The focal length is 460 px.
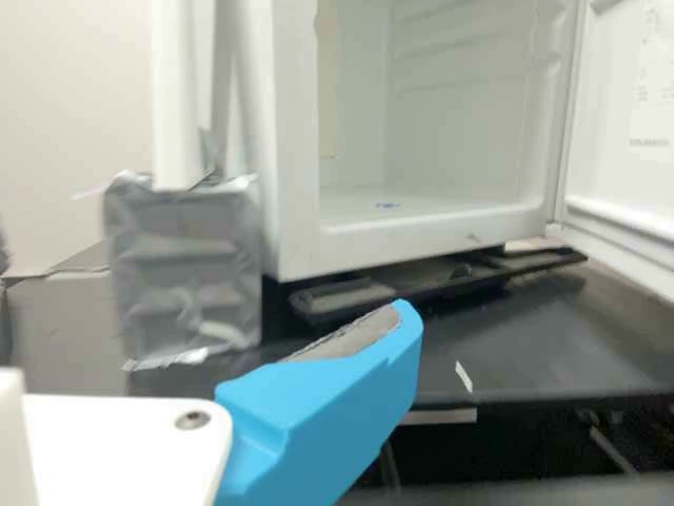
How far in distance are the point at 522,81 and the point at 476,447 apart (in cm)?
39.5

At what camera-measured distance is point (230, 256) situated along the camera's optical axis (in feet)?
1.000

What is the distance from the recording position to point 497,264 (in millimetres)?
442

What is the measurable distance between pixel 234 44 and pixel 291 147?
99mm

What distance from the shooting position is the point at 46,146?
840 mm

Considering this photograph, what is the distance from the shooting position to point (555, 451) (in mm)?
242

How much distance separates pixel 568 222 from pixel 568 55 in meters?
0.162

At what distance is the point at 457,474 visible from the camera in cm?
22.7

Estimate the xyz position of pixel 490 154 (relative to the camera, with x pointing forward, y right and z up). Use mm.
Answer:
(536, 173, 114)

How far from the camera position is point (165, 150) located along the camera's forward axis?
0.920ft

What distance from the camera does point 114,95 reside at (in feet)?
2.706

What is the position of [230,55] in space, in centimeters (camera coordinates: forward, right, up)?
(35.7, -8.6, 15.3)

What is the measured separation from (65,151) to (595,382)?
904mm

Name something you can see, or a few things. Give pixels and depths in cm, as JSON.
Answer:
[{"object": "open incubator", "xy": [422, 237], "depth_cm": 40.0}]

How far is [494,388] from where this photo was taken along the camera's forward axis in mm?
263

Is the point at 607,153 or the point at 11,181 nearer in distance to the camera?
the point at 607,153

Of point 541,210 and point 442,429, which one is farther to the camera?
point 541,210

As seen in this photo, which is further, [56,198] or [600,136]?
[56,198]
